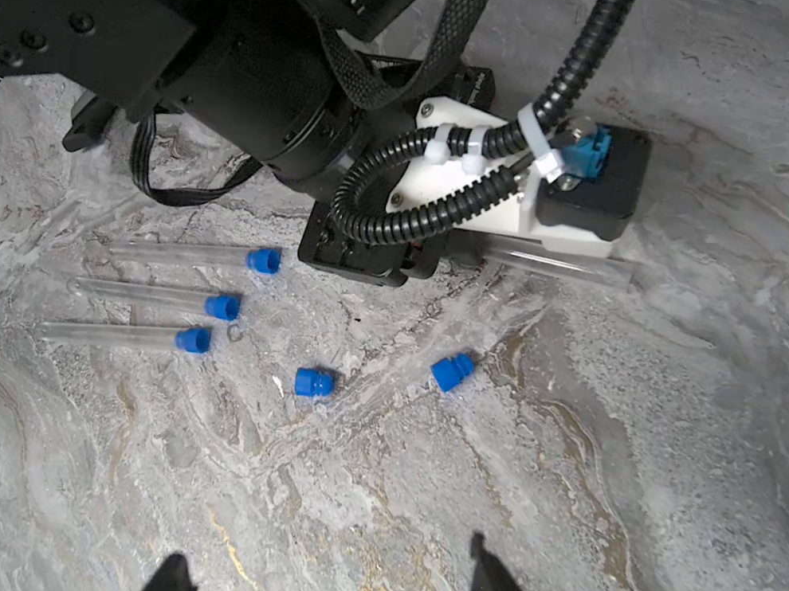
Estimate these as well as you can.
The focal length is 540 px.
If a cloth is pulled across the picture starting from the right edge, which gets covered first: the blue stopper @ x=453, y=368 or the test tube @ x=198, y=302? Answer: the blue stopper
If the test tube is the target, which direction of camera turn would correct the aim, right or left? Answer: left
